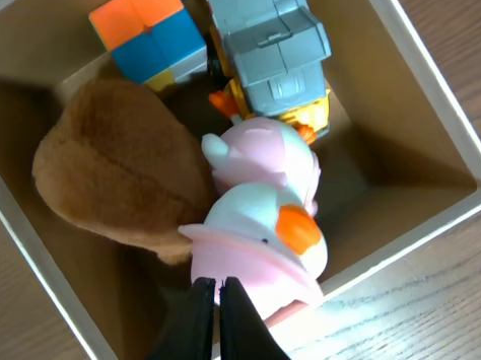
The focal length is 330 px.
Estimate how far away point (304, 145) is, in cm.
15.9
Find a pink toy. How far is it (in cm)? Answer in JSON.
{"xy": [262, 153], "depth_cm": 15.1}
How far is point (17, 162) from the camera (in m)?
0.168
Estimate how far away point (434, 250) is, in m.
0.234
